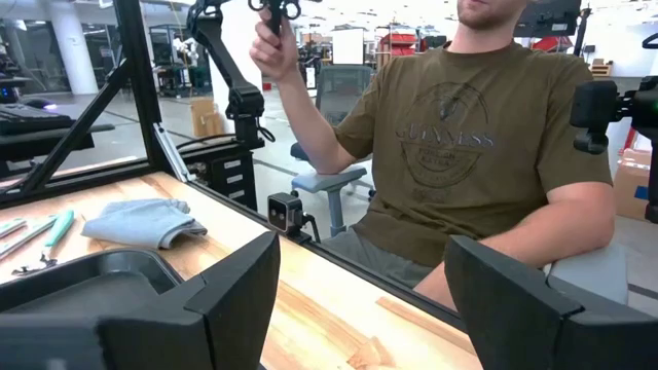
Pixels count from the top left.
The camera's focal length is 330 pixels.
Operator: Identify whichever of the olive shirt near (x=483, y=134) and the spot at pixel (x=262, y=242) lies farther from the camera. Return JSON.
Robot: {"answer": "olive shirt near (x=483, y=134)"}
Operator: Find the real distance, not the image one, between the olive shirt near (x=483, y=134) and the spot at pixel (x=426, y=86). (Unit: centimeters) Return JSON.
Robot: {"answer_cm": 14.2}
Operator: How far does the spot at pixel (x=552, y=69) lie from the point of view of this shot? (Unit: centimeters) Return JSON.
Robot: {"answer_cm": 51.6}
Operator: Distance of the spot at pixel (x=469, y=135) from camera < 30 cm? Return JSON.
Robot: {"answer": false}
